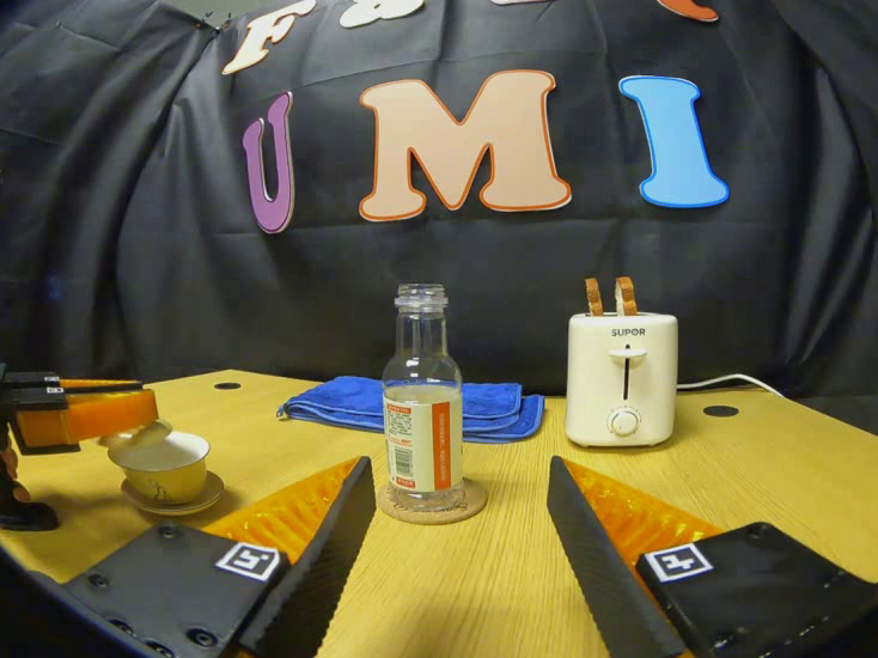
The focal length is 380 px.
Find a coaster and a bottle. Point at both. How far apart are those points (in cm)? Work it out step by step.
Coaster: at (476, 497), depth ≈ 28.1 cm
Bottle: at (424, 381), depth ≈ 25.6 cm
Difference across the image ≈ 12.9 cm
Depth difference = 28.1 − 25.6 = 2.5 cm
Total distance = √(difference across the image² + depth difference²) = √(12.9² + 2.5²) = 13.1 cm
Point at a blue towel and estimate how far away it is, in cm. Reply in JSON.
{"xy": [343, 401], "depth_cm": 53.8}
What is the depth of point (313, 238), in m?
0.693
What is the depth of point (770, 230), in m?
0.498
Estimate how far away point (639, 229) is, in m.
0.562
